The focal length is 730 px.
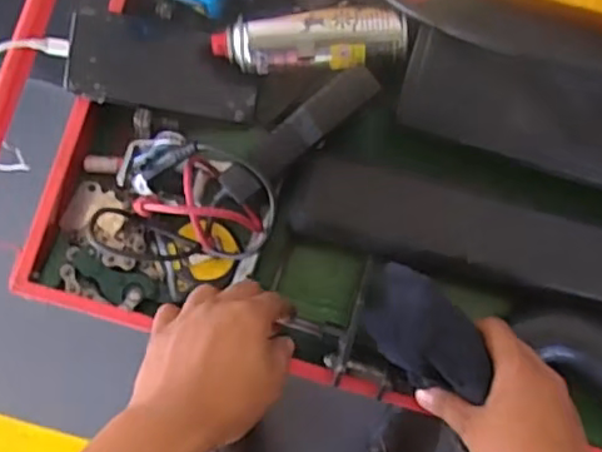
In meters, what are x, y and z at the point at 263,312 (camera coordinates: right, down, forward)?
(-0.025, 0.057, 0.492)

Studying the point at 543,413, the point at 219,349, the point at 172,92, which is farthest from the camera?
the point at 172,92

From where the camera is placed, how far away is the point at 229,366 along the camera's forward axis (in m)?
0.443

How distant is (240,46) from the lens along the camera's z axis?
24.24 inches

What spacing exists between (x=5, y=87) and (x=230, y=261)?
9.79 inches

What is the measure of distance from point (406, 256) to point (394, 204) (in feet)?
0.140

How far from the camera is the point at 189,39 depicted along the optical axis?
0.645m

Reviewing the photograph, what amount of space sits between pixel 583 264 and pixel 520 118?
0.142 meters

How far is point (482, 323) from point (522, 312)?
0.144 m

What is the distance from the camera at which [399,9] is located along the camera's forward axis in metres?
0.609

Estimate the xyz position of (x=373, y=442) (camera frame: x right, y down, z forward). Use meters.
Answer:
(0.123, 0.366, 1.255)

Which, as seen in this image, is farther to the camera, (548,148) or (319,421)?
(319,421)

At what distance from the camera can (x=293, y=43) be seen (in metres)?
0.608

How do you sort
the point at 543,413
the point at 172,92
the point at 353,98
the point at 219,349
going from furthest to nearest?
1. the point at 172,92
2. the point at 353,98
3. the point at 543,413
4. the point at 219,349

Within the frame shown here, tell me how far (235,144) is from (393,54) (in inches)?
6.28

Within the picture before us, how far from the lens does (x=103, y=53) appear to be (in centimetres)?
60.7

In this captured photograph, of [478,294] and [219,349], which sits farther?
[478,294]

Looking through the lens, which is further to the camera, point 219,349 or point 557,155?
point 557,155

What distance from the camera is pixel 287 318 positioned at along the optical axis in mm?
554

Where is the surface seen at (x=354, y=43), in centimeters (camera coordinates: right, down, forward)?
(4.5, -15.3, 60.9)

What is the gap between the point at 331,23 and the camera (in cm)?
60.7

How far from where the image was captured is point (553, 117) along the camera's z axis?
0.595m

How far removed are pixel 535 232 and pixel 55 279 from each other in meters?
0.416
